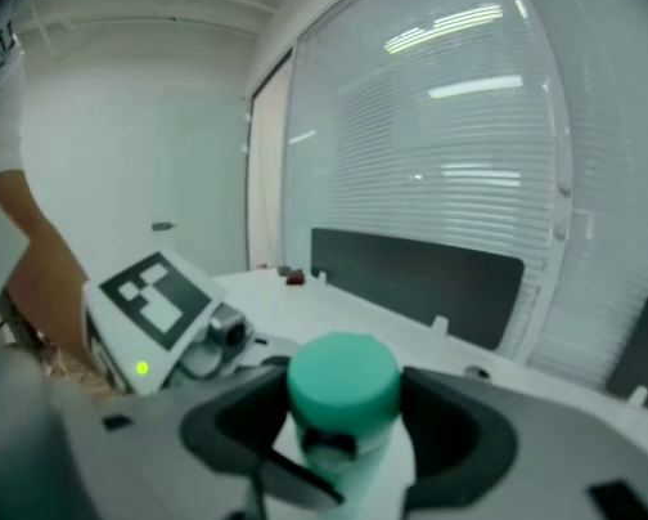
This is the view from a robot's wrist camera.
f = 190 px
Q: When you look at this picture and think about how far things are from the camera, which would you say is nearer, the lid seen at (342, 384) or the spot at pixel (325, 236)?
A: I'd say the lid seen at (342, 384).
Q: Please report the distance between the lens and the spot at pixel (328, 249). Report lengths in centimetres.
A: It's 81.6 cm away.
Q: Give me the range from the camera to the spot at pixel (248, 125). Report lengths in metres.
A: 1.821 m or so.
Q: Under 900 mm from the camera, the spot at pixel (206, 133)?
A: no
